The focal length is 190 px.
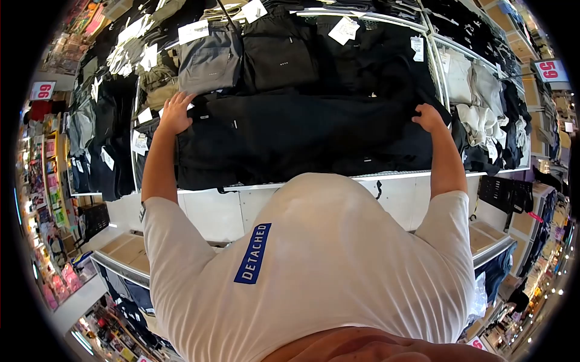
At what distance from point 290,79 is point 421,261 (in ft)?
2.110

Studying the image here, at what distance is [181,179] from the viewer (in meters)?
0.615

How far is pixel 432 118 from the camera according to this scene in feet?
1.410

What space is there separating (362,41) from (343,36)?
78 mm

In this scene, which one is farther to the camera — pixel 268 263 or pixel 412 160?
pixel 412 160

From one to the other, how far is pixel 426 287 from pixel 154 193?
502 mm

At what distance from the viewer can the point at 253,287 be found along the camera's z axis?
0.201 m

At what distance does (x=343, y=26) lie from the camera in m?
0.543

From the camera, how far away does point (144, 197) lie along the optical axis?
29.1 centimetres

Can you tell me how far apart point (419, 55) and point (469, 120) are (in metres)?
0.364

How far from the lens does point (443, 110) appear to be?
573 millimetres

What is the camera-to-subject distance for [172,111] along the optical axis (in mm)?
422

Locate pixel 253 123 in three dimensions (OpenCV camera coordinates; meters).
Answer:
(-0.141, -0.170, 0.549)

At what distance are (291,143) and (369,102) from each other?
30.3 cm

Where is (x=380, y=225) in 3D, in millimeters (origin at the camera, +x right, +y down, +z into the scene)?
(138, 80, 289)

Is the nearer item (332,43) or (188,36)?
(188,36)

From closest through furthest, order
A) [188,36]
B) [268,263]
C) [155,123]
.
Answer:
1. [268,263]
2. [188,36]
3. [155,123]

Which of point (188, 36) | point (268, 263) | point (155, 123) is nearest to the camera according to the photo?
point (268, 263)

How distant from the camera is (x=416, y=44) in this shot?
1.758ft

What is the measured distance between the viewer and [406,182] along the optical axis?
145.1cm

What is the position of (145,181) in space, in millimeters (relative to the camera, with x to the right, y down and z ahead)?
(-340, 7, 307)

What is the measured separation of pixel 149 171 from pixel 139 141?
0.448m

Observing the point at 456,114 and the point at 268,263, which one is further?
the point at 456,114
